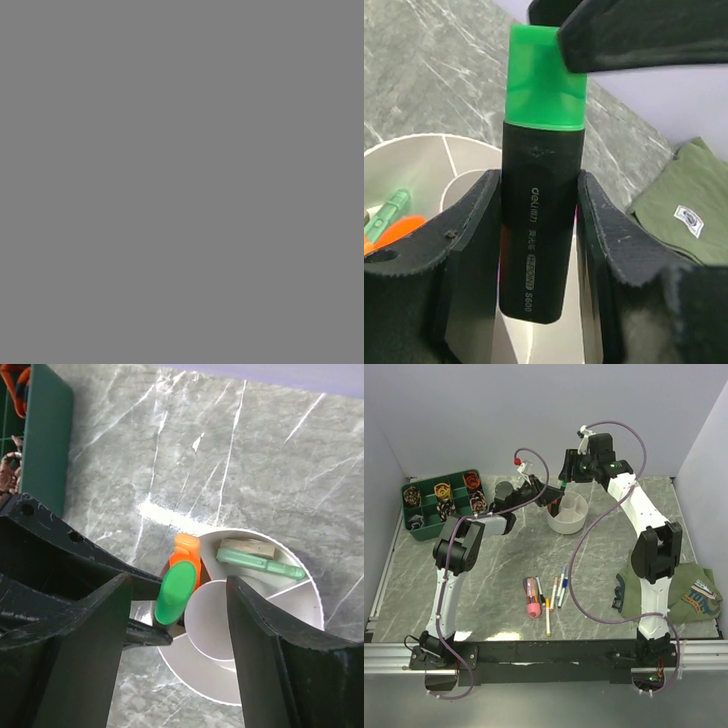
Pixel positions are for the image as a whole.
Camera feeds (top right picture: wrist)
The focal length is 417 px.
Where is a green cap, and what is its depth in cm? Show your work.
Location: (547, 81)
Edge pixels: (544, 130), (551, 28)
Size in pixels = sqrt((551 - 544)^2 + (130 - 28)^2) = 102 px
Actual size: about 3.0 cm
Depth = focal length * actual size / size in pixels = 417 * 3.0 / 102 = 12.3 cm
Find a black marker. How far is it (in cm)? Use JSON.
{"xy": [537, 235], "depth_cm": 13.3}
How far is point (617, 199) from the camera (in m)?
0.474
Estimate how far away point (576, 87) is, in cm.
12.7
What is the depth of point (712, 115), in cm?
67.0
